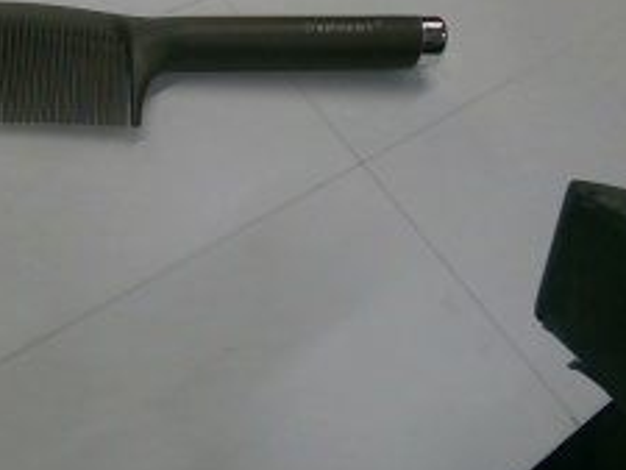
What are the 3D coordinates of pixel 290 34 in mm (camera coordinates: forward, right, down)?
(216, -9, -70)

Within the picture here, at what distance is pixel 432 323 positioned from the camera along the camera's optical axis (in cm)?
19.8

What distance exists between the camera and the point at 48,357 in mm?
159

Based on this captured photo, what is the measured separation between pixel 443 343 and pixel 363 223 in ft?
0.151

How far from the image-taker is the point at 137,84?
202 millimetres

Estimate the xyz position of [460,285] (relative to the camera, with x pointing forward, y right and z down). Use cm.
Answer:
(20.7, 4.7, 1.7)

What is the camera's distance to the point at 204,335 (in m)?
0.175

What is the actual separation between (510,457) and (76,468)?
0.124 m

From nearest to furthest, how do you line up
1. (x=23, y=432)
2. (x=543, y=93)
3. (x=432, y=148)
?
1. (x=23, y=432)
2. (x=432, y=148)
3. (x=543, y=93)

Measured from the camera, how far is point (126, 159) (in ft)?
0.640

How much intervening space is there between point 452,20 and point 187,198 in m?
0.140

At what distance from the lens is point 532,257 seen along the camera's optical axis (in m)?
0.220

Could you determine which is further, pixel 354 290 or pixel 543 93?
pixel 543 93

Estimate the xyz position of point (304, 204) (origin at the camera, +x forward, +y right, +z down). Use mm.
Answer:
(205, -4, -10)

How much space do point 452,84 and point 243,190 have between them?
0.098 meters

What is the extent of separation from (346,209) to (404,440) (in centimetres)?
7.6

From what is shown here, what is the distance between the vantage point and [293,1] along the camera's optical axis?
0.247 meters

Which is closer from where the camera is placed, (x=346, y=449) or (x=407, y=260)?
(x=346, y=449)

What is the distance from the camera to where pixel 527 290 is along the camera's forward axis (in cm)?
21.4

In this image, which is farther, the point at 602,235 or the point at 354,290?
the point at 354,290

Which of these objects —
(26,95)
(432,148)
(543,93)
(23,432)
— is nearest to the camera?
(23,432)

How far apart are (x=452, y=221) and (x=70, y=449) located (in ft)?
0.471

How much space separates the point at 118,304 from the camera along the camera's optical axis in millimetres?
172
